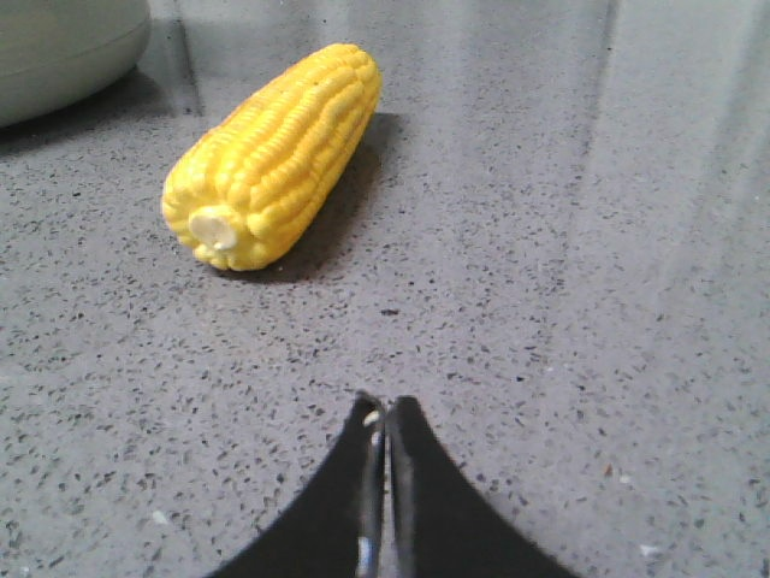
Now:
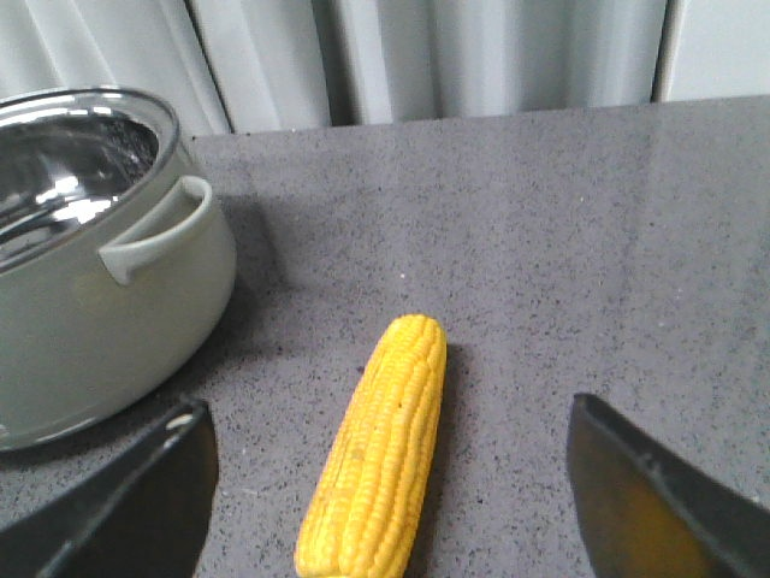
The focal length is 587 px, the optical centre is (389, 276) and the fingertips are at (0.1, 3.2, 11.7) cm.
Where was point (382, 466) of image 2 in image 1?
[286, 115]
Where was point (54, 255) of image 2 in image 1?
out of view
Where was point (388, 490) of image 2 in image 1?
[290, 132]
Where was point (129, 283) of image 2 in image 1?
out of view
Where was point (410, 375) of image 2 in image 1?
[333, 69]
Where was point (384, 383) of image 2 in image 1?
[300, 69]
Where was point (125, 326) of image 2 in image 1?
out of view
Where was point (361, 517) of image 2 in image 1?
[252, 140]
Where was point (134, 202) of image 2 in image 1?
out of view
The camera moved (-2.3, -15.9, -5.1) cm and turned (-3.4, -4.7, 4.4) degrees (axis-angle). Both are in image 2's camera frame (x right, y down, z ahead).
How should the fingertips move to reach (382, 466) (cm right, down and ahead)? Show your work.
Match in image 1: (286, 115)
Lens distortion: small
Without the rotation = (286, 115) rotated by (3.4, 4.7, -4.4) degrees = (320, 86)
Disparity in y = 86 - 466 = -380 px
Pixels from centre = 86 - 276 = -190 px
Depth = (focal length * move down - pixels from centre * move ahead) / disparity = (587 * (-15.9) - (-190) * (-5.1)) / (-380) = (-9333.3 - 969) / (-380) = -10302.3 / (-380) = 27.1 cm
Right of the camera = (x - centre x) * depth / focal length = (382 - 389) * 27.1 / 587 = -0.3 cm
Down from the camera = (y - centre y) * depth / focal length = (466 - 276) * 27.1 / 587 = 8.8 cm
Offset = (right, down, depth) - fingertips = (-0.3, 8.8, 27.1) - (0.1, 3.2, 11.7) = (-0.4, 5.6, 15.4) cm
If I closed now, would that point be between the fingertips? no
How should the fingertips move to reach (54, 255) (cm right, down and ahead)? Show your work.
Match in image 1: out of view, so can't triangulate
Depth ~ 28.6 cm
Right of the camera ~ -16.1 cm
Down from the camera ~ -1.0 cm
Offset = (right, down, depth) - fingertips = (-16.1, -1.0, 28.6) - (0.1, 3.2, 11.7) = (-16.2, -4.2, 16.9) cm
If I closed now, would that point be between the fingertips? no
